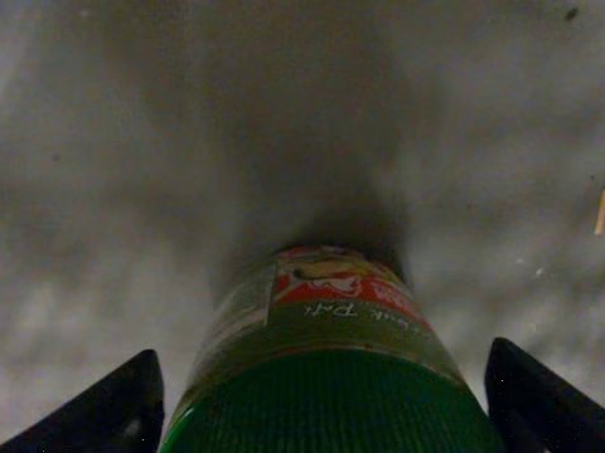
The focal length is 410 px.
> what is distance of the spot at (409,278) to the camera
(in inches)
That's 5.2 in.
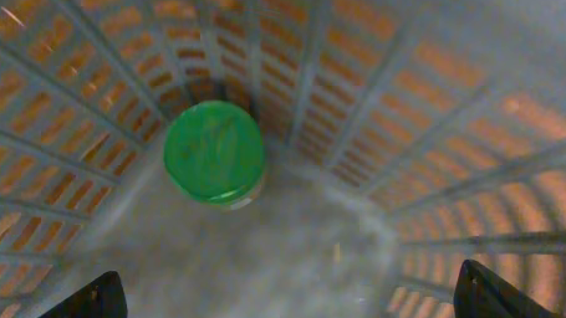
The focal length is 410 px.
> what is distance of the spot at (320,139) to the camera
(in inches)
That's 10.9 in.
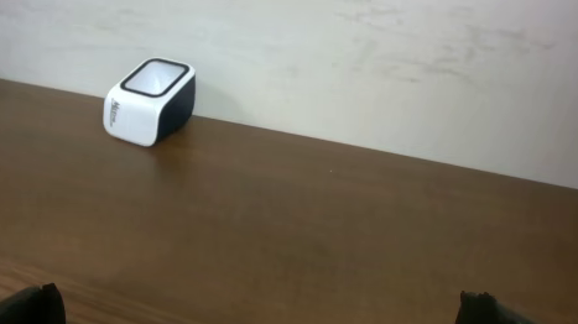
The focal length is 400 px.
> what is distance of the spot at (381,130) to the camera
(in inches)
That's 24.1 in.
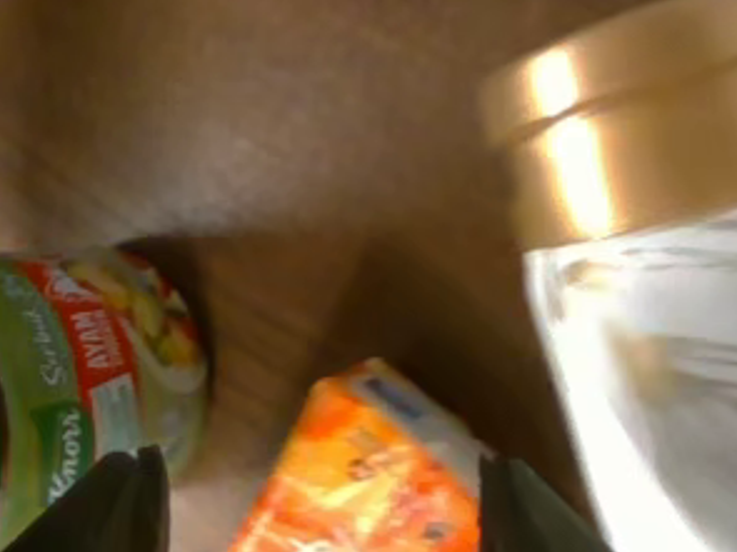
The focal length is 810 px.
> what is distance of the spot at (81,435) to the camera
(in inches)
That's 6.5 in.
